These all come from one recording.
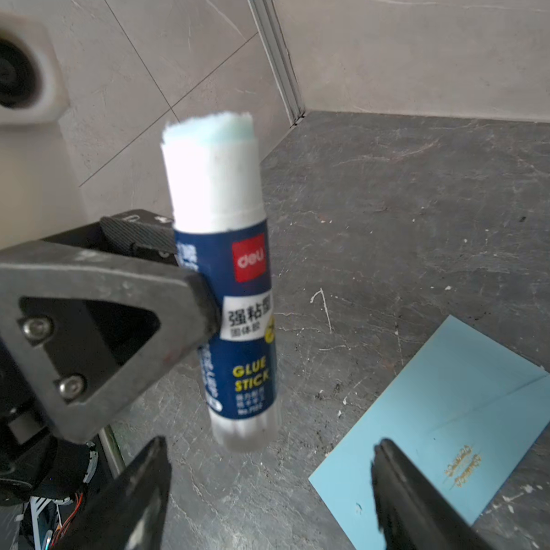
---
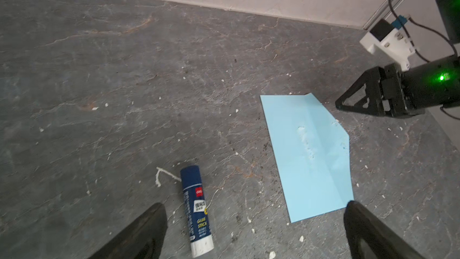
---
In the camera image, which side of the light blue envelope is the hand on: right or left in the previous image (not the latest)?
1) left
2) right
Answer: 1
